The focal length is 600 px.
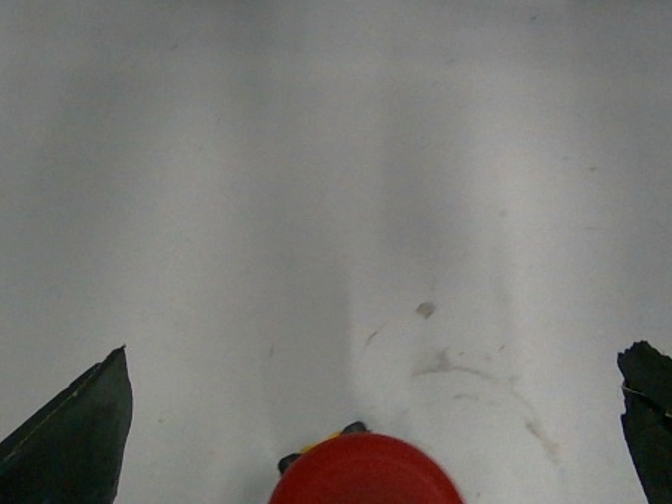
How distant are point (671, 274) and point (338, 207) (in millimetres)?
110

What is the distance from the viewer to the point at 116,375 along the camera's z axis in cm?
9.5

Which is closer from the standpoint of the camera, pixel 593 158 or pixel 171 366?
pixel 171 366

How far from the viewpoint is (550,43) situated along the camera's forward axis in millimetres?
232

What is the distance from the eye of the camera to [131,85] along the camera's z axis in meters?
0.224

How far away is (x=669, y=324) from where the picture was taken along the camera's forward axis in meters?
0.191

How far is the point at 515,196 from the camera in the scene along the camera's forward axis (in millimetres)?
207

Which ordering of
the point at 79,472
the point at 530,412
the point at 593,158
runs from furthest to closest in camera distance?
the point at 593,158 → the point at 530,412 → the point at 79,472

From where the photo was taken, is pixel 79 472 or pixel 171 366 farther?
pixel 171 366

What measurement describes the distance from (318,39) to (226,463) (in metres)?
0.157

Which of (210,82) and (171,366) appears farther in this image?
(210,82)

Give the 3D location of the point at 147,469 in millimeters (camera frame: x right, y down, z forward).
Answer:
(-55, 63, 173)

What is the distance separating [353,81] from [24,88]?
124 millimetres

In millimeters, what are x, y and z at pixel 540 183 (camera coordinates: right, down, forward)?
(70, -24, 209)

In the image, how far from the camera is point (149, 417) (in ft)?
0.586

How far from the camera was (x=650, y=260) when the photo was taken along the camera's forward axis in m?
0.199

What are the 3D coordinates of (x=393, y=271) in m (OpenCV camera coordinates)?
(0.018, 0.006, 0.197)

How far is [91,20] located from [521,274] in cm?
19.1

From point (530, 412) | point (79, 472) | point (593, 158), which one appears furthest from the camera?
point (593, 158)

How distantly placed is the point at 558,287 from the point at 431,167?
0.058 m

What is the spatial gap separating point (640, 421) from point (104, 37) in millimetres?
224

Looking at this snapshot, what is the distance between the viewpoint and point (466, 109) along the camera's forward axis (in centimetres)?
22.1

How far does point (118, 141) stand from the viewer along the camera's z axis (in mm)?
214
